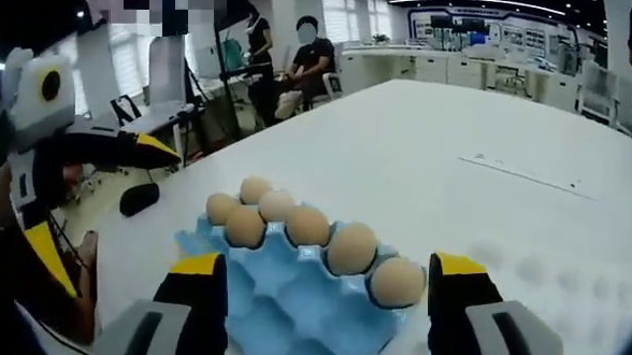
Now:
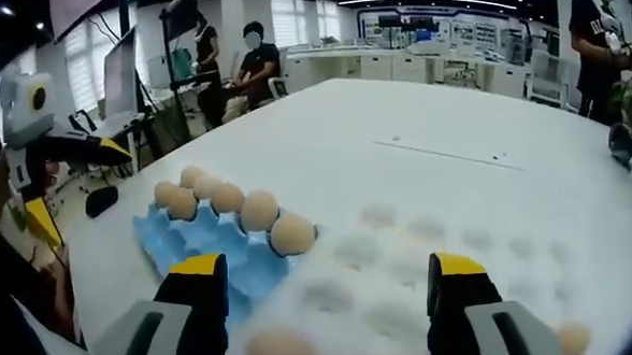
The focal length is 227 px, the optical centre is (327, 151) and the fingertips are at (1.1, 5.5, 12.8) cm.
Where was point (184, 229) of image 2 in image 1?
[248, 261]
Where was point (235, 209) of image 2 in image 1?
[318, 240]
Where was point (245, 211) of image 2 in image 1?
[331, 242]
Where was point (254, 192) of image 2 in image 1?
[335, 217]
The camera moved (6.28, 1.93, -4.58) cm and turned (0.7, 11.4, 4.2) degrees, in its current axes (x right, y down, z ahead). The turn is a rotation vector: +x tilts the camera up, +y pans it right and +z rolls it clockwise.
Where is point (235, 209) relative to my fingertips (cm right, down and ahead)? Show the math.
In image 1: (318, 240)
Lens distortion: too large to triangulate
Depth ≈ 23.5 cm
Right of the camera ≈ -10.3 cm
Down from the camera ≈ 6.5 cm
From the fingertips = (right, down, depth) - fingertips = (-10.3, 6.5, 23.5) - (1.1, 5.5, 12.8) = (-11.4, 1.0, 10.7) cm
Is that point where the fingertips would close? no
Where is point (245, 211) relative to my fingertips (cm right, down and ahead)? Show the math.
In image 1: (331, 242)
Lens distortion: too large to triangulate
Depth ≈ 22.1 cm
Right of the camera ≈ -8.6 cm
Down from the camera ≈ 6.3 cm
From the fingertips = (right, down, depth) - fingertips = (-8.6, 6.3, 22.1) - (1.1, 5.5, 12.8) = (-9.7, 0.8, 9.3) cm
Is that point where the fingertips would close? no
